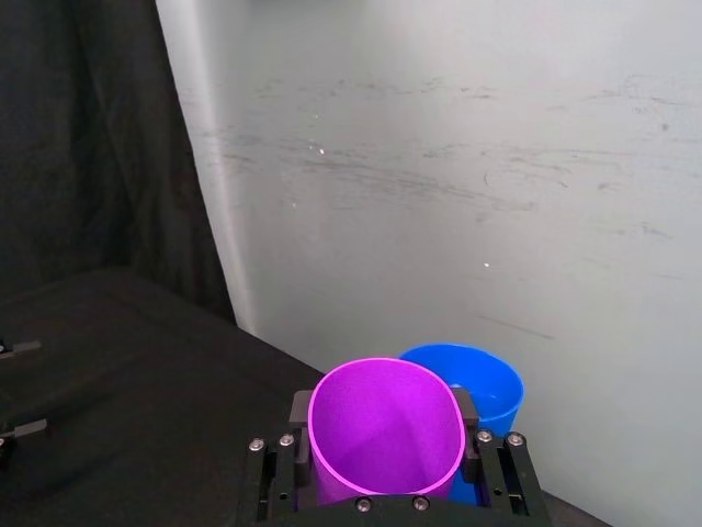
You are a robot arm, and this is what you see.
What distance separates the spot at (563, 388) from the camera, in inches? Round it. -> 25 in.
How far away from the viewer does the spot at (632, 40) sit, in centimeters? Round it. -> 44 cm.
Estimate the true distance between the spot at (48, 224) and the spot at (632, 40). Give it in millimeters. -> 886 mm.
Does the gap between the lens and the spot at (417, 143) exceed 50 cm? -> Yes.
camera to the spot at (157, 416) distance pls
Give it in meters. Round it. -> 0.44 m.
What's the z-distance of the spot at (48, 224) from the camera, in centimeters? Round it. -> 74 cm.
